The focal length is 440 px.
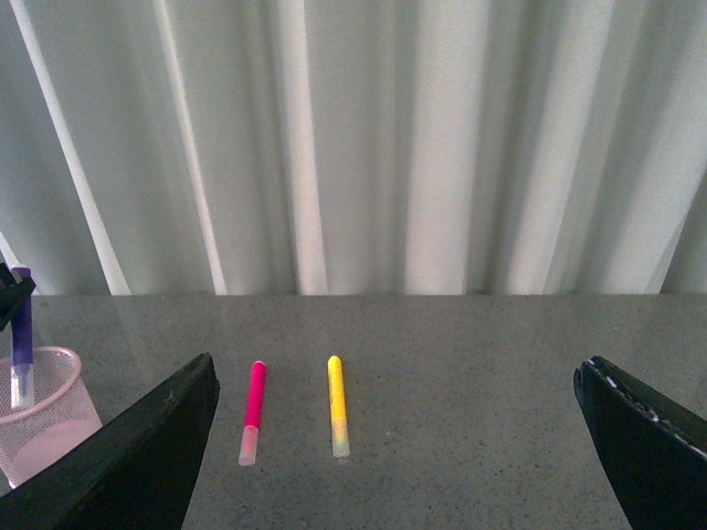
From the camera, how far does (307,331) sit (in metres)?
0.592

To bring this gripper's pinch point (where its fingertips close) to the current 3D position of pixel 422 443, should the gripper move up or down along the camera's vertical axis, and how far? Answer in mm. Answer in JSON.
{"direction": "down", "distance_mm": 147}

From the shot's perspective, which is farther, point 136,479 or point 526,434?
point 526,434

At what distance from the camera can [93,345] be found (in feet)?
1.883

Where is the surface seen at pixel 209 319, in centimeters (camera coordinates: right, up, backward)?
(-20.5, -7.0, -62.2)

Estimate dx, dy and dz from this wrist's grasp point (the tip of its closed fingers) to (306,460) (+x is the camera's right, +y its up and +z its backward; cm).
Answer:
(-5.3, -15.8, -31.4)

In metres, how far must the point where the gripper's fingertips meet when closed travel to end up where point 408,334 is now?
0.493

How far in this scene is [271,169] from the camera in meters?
0.620

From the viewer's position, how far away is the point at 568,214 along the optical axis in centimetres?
60.1

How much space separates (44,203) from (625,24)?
80.2cm

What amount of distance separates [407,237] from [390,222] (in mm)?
34

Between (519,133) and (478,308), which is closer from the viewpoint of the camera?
(519,133)

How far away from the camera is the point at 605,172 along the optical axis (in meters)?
0.612

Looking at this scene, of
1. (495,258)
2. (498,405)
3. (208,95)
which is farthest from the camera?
(495,258)

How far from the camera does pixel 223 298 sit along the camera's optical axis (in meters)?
0.667

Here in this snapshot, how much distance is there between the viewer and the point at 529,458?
1.354ft

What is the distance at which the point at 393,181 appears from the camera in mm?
626

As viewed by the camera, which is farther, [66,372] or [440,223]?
[440,223]

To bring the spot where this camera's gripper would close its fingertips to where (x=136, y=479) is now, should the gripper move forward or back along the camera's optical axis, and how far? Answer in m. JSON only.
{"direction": "back", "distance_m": 0.030}

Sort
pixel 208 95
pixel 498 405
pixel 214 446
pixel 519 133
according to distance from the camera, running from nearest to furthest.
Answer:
pixel 214 446 → pixel 498 405 → pixel 208 95 → pixel 519 133

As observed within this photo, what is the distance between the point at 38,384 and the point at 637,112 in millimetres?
749

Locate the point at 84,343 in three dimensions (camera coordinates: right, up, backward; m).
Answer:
(-0.356, -0.097, -0.576)

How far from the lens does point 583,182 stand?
0.598m

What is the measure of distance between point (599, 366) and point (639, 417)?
15 mm

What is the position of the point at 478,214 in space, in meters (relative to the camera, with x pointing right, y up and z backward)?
(0.180, 0.080, -0.633)

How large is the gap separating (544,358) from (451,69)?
0.362 meters

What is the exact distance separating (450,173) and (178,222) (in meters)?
0.411
